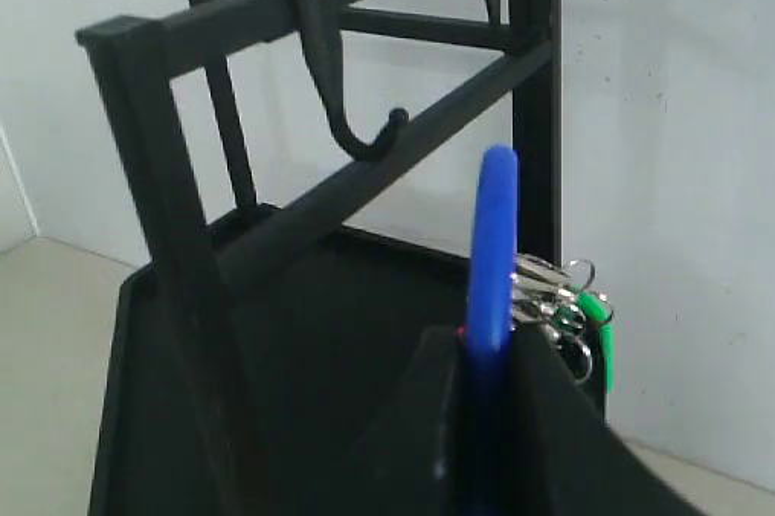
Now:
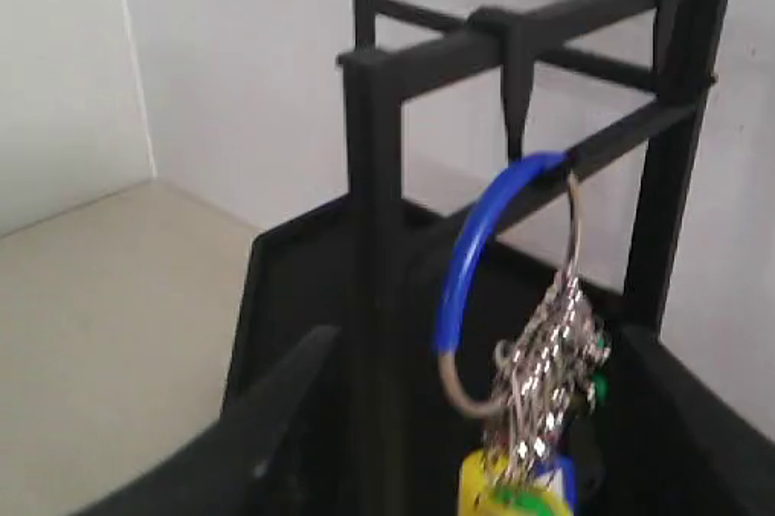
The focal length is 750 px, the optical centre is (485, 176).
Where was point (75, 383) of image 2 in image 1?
out of view
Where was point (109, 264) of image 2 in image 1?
out of view
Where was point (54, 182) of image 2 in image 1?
out of view
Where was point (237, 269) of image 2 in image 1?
hidden
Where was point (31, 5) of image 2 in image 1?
out of view
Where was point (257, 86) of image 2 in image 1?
hidden
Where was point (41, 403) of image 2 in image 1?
out of view
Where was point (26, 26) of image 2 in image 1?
out of view
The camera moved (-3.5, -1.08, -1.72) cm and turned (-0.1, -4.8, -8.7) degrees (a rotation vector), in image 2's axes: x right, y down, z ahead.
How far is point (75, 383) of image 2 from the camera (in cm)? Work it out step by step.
Same point in image 1: out of view, so can't triangulate
Depth by eye ≈ 62.3 cm
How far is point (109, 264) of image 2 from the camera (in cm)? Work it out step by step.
Same point in image 1: out of view, so can't triangulate
Depth by eye ≈ 77.6 cm
